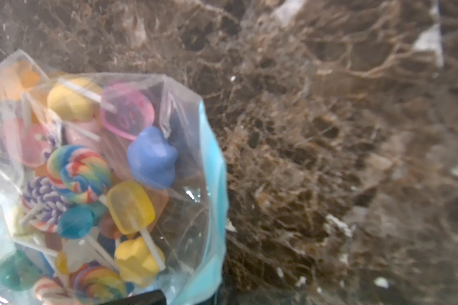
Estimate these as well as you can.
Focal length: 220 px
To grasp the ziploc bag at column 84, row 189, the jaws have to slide left.
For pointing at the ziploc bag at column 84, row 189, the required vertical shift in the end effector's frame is up.
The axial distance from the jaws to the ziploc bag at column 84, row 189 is 2.4 centimeters.
